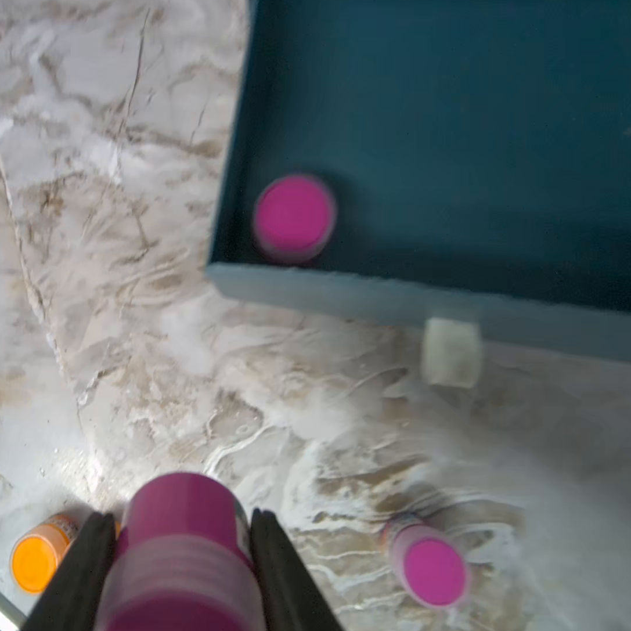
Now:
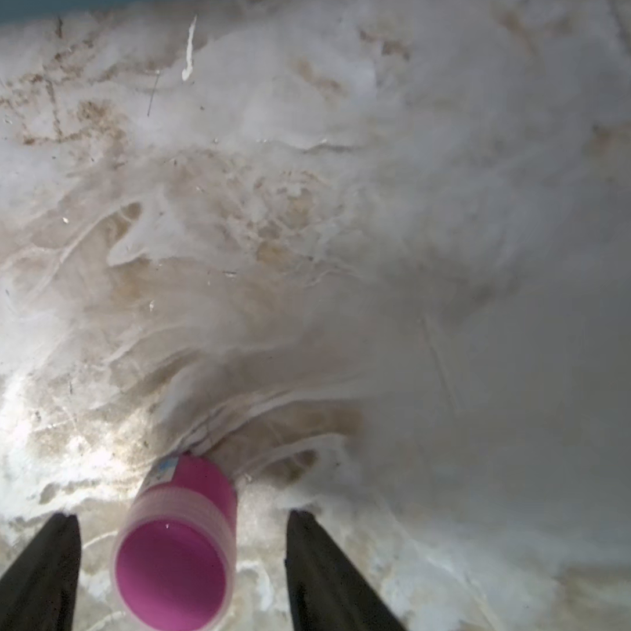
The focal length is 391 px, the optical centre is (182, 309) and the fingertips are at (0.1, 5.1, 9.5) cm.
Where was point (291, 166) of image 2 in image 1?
[496, 373]
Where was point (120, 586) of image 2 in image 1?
[403, 572]
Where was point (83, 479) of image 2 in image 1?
[344, 514]
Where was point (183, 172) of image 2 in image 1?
[434, 360]
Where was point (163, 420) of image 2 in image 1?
[402, 491]
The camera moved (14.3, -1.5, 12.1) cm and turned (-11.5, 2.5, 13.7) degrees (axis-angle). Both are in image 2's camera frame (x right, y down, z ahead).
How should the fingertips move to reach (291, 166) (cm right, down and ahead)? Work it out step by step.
In image 1: (496, 373)
Lens distortion: small
With the camera's turn undone = (496, 373) rotated by (11.5, -2.5, -13.7) degrees = (468, 222)
Shift in x = 468 − 291 = 177 px
Pixels from centre = 468 − 182 = 286 px
Depth = (focal length × move right − pixels from centre × move ahead) ÷ shift = (391 × 14.3 − 286 × 12.1) ÷ 177 = (5591.3 − 3460.6) ÷ 177 = 2130.7 ÷ 177 = 12.0 cm
Right of the camera ≈ 3.3 cm
Down from the camera ≈ -4.1 cm
Offset = (right, down, depth) − fingertips = (3.3, -4.1, 12.0) − (0.1, 5.1, 9.5) = (3.2, -9.2, 2.5) cm
Between the fingers? no
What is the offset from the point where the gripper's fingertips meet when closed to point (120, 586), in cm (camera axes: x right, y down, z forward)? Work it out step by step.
In image 1: (403, 572)
Lens distortion: small
With the camera's turn undone = (403, 572) rotated by (11.5, -2.5, -13.7) degrees = (403, 418)
Shift in x = 403 − 120 = 283 px
Pixels from centre = 403 − 182 = 221 px
Depth = (focal length × move right − pixels from centre × move ahead) ÷ shift = (391 × 14.3 − 221 × 12.1) ÷ 283 = (5591.3 − 2674.1) ÷ 283 = 2917.2 ÷ 283 = 10.3 cm
Right of the camera ≈ -1.6 cm
Down from the camera ≈ 6.8 cm
Offset = (right, down, depth) − fingertips = (-1.6, 6.8, 10.3) − (0.1, 5.1, 9.5) = (-1.7, 1.7, 0.8) cm
Between the fingers? no
